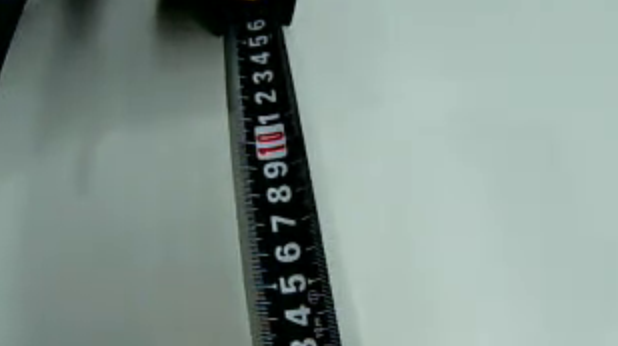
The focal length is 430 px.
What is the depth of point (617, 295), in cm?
13.7
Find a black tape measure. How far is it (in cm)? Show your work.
Position in the image: (287, 273)
Endpoints: (243, 244), (318, 231)
Apparent size = √((318 - 243)² + (244 - 231)²) = 76 px
True size ≈ 2.3 cm
Distance from the camera = focal length × true size / apparent size = 430 × 2.3 / 76 = 13.0 cm
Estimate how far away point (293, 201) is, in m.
0.129
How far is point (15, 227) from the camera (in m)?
0.148
